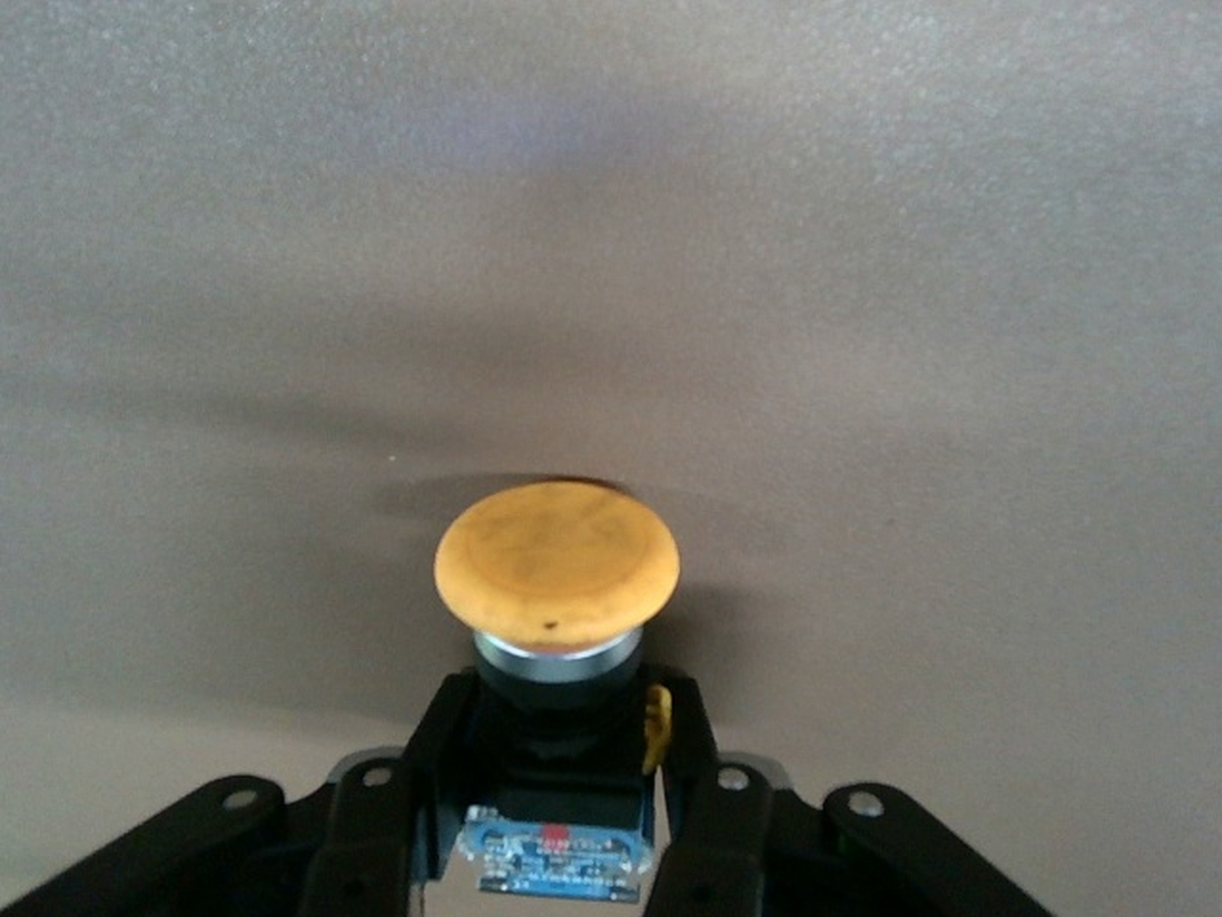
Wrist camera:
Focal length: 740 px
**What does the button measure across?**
1.5 inches.

